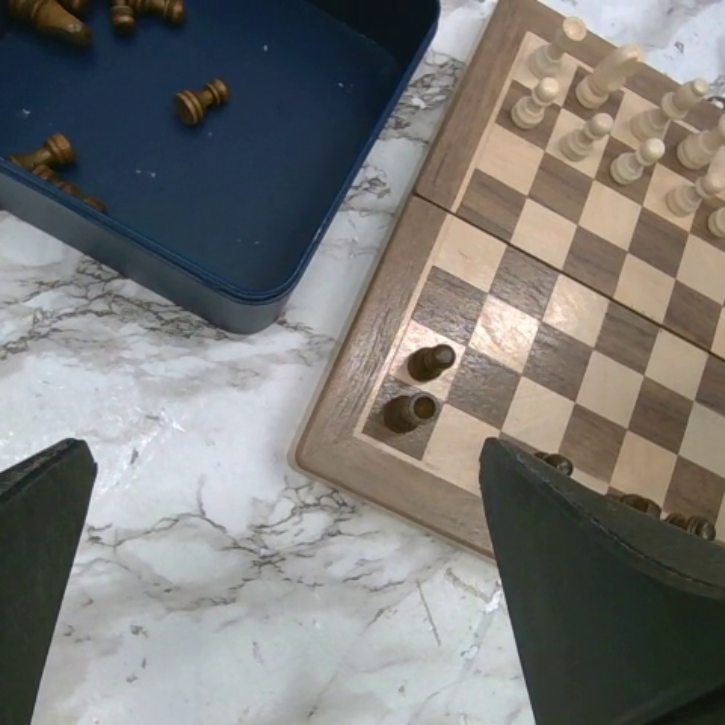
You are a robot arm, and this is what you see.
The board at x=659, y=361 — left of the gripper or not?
no

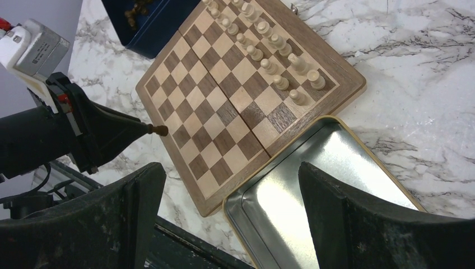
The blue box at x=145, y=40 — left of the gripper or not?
yes

